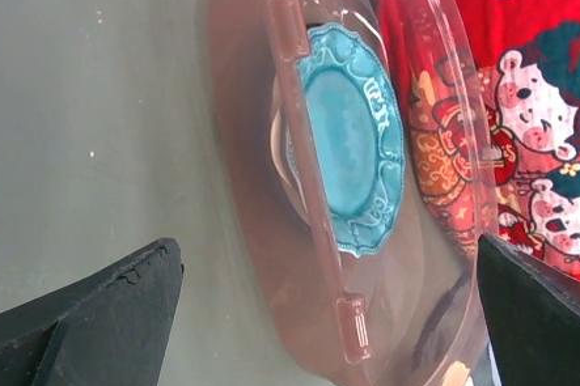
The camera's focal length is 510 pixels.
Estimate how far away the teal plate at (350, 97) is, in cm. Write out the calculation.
Physical size ≈ 20.7 cm
Opposite edges: (334, 24), (382, 246)
Size in the image = √((382 − 334)² + (246 − 24)²) = 227 px
Depth = focal length × physical size / size in the image = 510 × 20.7 / 227 = 46.5 cm
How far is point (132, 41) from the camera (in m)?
0.328
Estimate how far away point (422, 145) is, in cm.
66.4
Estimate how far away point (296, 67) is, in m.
0.292
